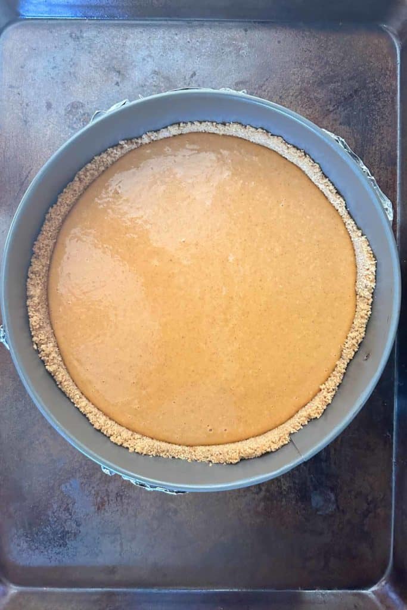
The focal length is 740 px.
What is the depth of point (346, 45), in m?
0.54
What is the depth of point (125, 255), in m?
0.49
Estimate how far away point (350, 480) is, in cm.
52.5
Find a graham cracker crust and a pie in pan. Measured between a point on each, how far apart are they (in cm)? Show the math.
Graham cracker crust: at (98, 414), depth ~ 48.5 cm
Pie in pan: at (200, 293), depth ~ 48.9 cm
Offset in the image plane ~ 10.4 cm
Depth offset = 48.9 - 48.5 = 0.4 cm
Total distance = sqrt(offset in the image plane**2 + depth offset**2) = sqrt(10.4**2 + 0.4**2) = 10.4 cm
